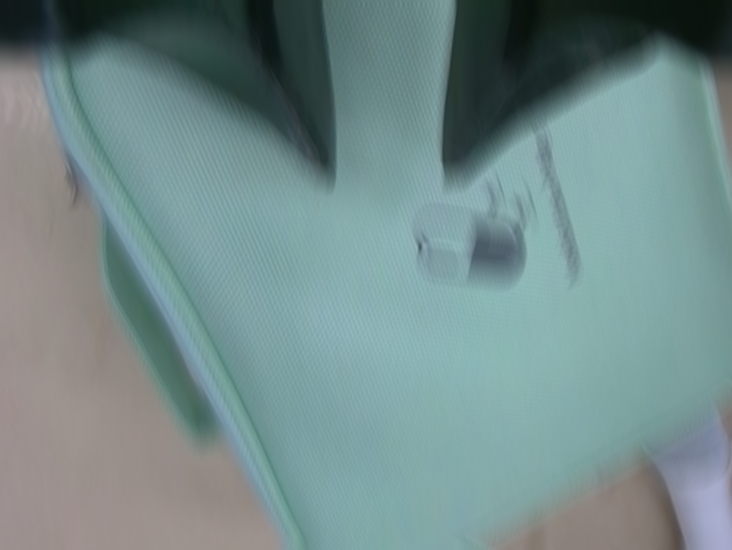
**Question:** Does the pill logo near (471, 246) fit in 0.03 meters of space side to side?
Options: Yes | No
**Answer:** Yes

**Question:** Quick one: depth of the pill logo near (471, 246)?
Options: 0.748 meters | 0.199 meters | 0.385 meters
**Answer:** 0.199 meters

